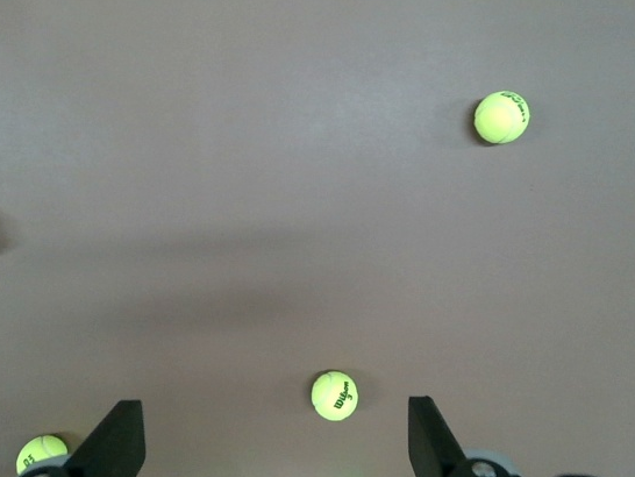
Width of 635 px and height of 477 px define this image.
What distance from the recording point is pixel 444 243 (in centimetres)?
66.4

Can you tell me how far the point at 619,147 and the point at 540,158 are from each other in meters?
0.11

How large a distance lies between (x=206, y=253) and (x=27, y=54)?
14.48 inches

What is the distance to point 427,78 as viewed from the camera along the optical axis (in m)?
0.62

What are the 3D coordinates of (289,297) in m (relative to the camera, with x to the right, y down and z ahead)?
(-0.043, 0.088, 0.676)

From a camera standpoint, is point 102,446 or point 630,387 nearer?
point 102,446

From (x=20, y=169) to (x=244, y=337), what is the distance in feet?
1.35

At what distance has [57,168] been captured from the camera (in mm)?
637

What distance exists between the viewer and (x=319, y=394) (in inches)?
25.80

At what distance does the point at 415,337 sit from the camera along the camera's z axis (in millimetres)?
690

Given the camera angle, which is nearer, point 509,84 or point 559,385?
point 509,84

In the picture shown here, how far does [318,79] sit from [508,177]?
0.994 ft

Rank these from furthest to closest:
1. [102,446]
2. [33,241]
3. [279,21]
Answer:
[33,241] > [279,21] > [102,446]

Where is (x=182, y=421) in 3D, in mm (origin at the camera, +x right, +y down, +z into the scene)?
(-218, 294, 713)

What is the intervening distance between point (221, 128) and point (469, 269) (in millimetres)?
413

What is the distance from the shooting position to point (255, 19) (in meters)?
0.60

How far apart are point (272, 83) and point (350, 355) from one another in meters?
0.42

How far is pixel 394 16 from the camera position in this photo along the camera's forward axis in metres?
0.60

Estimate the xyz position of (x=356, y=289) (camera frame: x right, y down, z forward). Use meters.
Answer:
(0.058, 0.076, 0.675)

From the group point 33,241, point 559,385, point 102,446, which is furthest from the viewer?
point 559,385

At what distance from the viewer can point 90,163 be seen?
25.02 inches

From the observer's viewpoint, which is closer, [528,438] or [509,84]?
[509,84]

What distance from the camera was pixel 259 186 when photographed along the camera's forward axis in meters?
0.65
